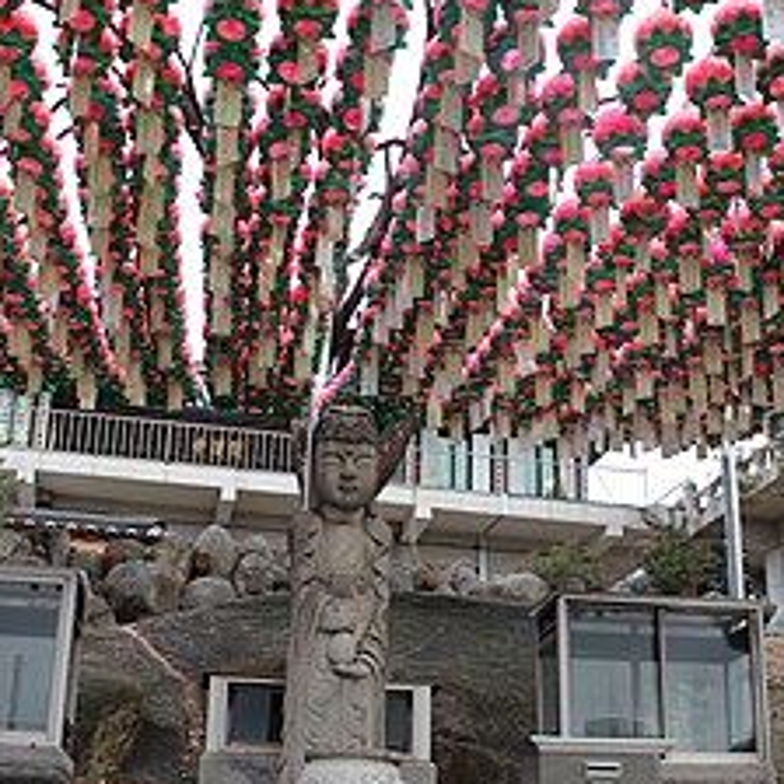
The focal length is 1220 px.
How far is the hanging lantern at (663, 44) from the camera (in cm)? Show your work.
Edges: (663, 9), (663, 78)
Physical size ≈ 34.0 cm
Size in pixels = 78 − 9 = 69 px
Distance from the camera = focal length × physical size / size in pixels = 1220 × 34.0 / 69 = 601.2 cm
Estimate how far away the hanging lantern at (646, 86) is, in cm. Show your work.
Edges: (618, 76), (665, 107)
Physical size ≈ 28.8 cm
Size in pixels = √((665 − 618)² + (107 − 76)²) = 56 px
Distance from the camera = focal length × physical size / size in pixels = 1220 × 28.8 / 56 = 627.4 cm
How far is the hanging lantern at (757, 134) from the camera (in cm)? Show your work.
Edges: (758, 100), (758, 167)
Physical size ≈ 35.9 cm
Size in pixels = 167 − 100 = 67 px
Distance from the camera = focal length × physical size / size in pixels = 1220 × 35.9 / 67 = 653.7 cm
